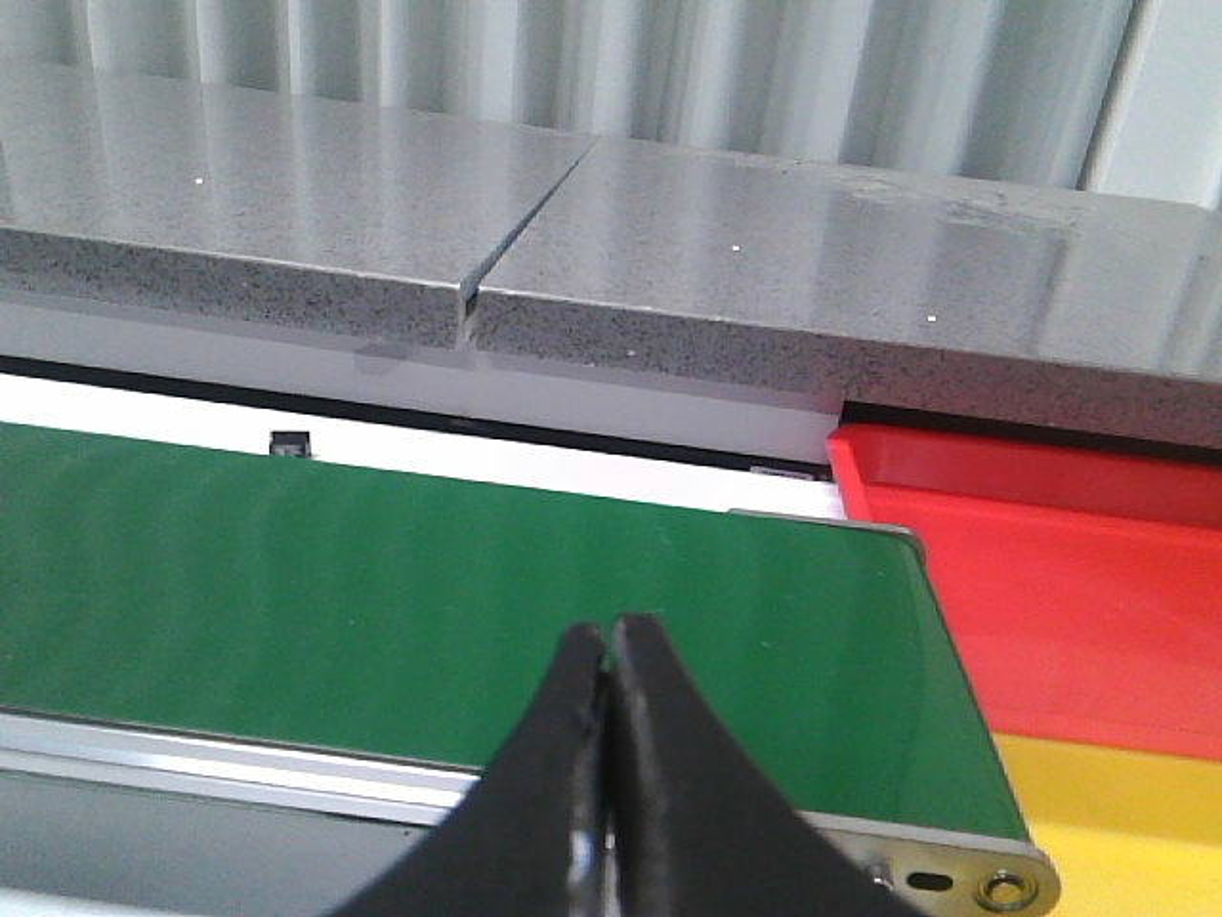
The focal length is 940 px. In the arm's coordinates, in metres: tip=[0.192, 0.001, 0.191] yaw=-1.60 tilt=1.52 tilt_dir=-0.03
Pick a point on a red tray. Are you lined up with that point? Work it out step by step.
Red tray: pixel (1070, 575)
Spot straight below the gripper: below the image
Gap right in the image ≈ 0.244 m
Gap up in the image ≈ 0.326 m
Image right, in the arm's axes = (cos(yaw), sin(yaw)) = (cos(-1.60), sin(-1.60)) = (-0.029, -1.000)
Image up, in the arm's axes = (-sin(yaw), cos(yaw)) = (1.000, -0.029)
Move = gap right * image right + gap up * image up = 0.244 * (-0.029, -1.000) + 0.326 * (1.000, -0.029) = (0.319, -0.253) m
Target = tip + move = (0.192, 0.001) + (0.319, -0.253) = (0.511, -0.252) m
Length of the move = sqrt(0.319^2 + (-0.253)^2) = 0.407 m
Lined up (within 0.02 m)? 0.407 >= 0.02, so no
